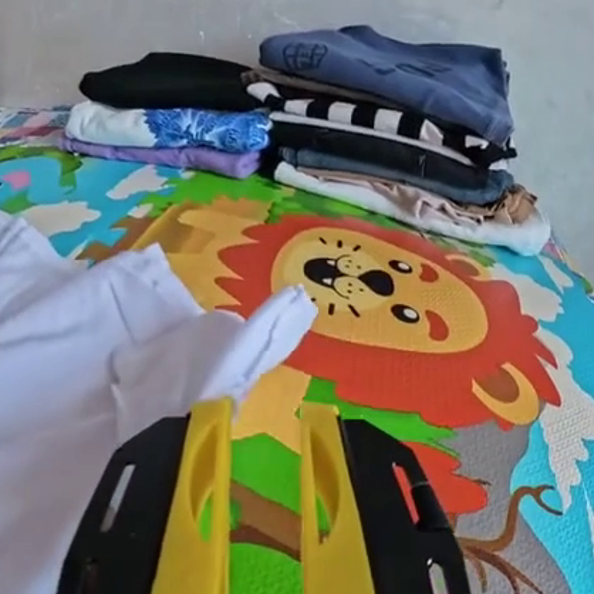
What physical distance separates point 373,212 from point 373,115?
15.6 centimetres

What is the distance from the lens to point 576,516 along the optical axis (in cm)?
25.9

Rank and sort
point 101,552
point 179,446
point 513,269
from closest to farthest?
point 101,552
point 179,446
point 513,269

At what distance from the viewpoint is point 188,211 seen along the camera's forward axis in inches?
21.46

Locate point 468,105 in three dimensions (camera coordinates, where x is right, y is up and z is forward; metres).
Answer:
(0.243, 0.284, 0.535)

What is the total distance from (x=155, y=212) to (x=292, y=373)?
32.8 centimetres

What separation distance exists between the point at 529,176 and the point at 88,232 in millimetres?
1007

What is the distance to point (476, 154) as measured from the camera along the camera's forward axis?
556mm

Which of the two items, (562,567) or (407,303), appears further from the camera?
(407,303)

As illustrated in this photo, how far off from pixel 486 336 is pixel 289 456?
0.288 metres

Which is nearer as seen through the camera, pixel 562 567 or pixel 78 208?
pixel 562 567

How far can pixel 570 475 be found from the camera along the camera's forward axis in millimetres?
293

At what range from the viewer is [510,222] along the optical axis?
0.618 meters

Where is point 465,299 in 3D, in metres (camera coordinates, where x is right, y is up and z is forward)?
(0.211, 0.005, 0.487)

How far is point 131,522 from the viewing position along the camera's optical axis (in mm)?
66

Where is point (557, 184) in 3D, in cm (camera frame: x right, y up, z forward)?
(67.7, 33.2, 94.3)

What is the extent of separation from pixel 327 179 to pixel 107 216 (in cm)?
35.1

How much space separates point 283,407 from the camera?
297mm

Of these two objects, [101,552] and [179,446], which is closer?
[101,552]

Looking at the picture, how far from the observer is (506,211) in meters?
0.611

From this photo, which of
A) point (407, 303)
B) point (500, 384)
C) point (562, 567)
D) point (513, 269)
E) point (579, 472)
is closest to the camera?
point (562, 567)

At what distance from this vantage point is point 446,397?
339 millimetres

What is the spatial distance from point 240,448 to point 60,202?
481 millimetres
